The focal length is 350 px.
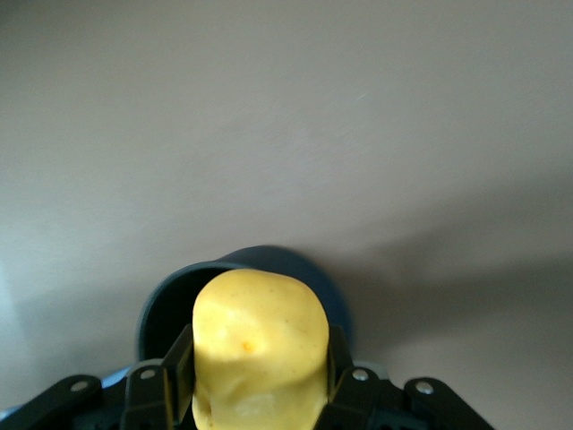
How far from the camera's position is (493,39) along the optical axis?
0.24 metres

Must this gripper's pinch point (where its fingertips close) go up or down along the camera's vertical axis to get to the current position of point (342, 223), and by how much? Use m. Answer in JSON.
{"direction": "up", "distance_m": 0.054}

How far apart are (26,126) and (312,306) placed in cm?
45.5

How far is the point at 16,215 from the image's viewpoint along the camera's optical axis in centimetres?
44.2

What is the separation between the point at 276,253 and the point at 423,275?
0.408 ft

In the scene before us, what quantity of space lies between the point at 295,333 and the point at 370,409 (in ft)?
0.13

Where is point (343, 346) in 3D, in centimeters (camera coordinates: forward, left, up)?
(13.5, -2.1, -5.1)

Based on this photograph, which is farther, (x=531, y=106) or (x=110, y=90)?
(x=110, y=90)

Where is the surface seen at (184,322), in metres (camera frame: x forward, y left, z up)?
(0.285, 0.086, -0.088)

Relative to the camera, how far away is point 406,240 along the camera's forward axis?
280mm

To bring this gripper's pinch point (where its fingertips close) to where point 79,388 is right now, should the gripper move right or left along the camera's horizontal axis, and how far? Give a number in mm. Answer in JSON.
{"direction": "left", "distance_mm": 53}

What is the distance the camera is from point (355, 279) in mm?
299

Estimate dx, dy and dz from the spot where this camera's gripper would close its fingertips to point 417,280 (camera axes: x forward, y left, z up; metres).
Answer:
(0.117, -0.116, 0.007)

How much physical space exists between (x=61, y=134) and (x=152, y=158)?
0.13 metres

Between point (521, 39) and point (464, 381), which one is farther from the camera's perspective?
point (464, 381)

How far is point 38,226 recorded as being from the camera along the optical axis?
0.43 meters

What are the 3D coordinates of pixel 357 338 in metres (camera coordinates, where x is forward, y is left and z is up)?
(0.305, -0.061, -0.107)

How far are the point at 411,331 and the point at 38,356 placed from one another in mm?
479

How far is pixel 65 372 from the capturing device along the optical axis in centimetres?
44.3

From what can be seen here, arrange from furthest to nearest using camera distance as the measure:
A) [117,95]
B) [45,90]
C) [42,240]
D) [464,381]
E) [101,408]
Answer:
[42,240]
[45,90]
[117,95]
[464,381]
[101,408]

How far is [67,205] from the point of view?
1.339 feet

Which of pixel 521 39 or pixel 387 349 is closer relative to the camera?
pixel 521 39

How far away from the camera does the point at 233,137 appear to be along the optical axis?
0.32m

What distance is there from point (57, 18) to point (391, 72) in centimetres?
36.8

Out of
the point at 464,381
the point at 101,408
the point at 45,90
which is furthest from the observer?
the point at 45,90

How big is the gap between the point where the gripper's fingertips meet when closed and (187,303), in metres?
0.14

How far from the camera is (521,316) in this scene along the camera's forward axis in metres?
0.26
